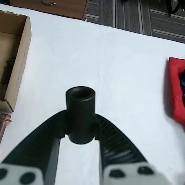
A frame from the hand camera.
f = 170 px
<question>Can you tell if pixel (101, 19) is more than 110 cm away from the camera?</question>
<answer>yes</answer>
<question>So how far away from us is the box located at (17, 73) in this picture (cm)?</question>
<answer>It's about 25.9 cm away.</answer>
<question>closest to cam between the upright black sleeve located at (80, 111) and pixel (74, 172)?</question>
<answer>The upright black sleeve located at (80, 111), by the look of it.</answer>
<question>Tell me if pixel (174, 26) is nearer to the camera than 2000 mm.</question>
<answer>yes</answer>
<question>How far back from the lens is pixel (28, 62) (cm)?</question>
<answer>Close to 30.9 cm.</answer>
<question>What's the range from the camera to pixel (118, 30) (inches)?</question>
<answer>I'd say 15.3 in.</answer>
